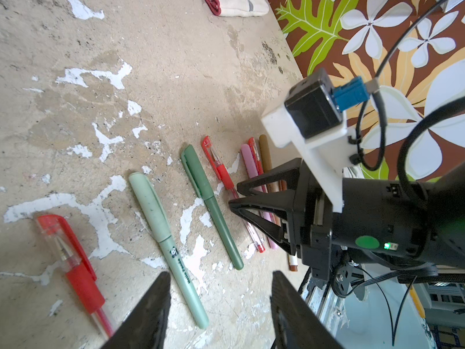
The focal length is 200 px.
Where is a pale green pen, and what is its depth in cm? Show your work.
Location: (182, 272)
Edge pixels: (136, 172), (205, 329)
Size in pixels = sqrt((205 - 136)**2 + (329 - 172)**2) = 171 px
True size ~ 13.8 cm
Distance from the camera = focal length * true size / size in pixels = 200 * 13.8 / 171 = 16.1 cm
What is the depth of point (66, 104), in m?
0.15
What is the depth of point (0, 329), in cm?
10.4
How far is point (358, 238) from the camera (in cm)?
15.3
